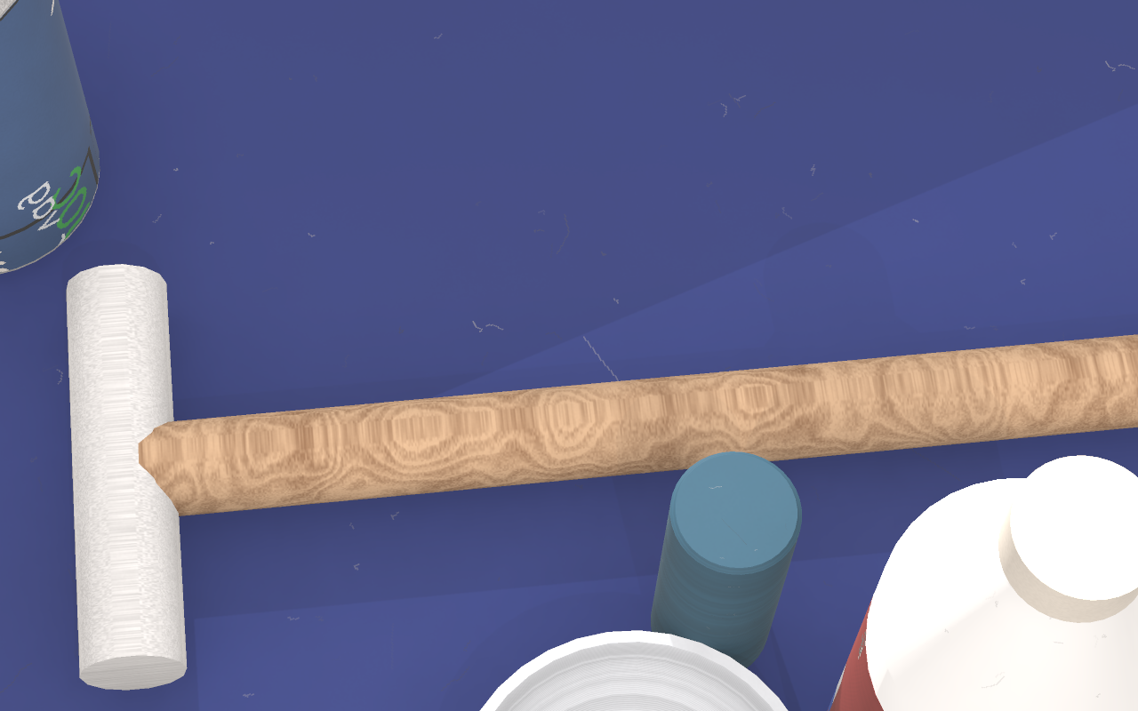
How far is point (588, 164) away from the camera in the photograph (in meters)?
0.744

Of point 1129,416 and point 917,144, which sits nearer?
point 1129,416

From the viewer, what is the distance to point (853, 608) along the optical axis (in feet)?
2.263

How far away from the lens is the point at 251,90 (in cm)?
75.1

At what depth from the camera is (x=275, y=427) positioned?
0.680 meters

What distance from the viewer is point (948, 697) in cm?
53.8

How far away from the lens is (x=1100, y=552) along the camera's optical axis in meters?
0.502

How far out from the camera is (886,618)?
55.1 cm

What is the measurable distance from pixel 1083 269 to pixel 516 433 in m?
0.173

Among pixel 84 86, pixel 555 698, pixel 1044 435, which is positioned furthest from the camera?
pixel 84 86

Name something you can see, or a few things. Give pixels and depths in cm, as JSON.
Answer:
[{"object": "cylinder", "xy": [726, 554], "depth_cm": 60.9}]

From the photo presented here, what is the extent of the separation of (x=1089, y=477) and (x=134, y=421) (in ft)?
0.897

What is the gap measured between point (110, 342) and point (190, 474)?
0.043 metres

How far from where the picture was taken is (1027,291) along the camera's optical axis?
73.1 centimetres

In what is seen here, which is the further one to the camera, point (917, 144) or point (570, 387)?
point (917, 144)

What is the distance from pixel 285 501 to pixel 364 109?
0.422 feet

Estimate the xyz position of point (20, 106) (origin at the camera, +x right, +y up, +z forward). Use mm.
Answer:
(-138, 63, 657)

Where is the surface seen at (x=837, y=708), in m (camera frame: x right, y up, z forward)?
(0.063, -0.083, 0.617)
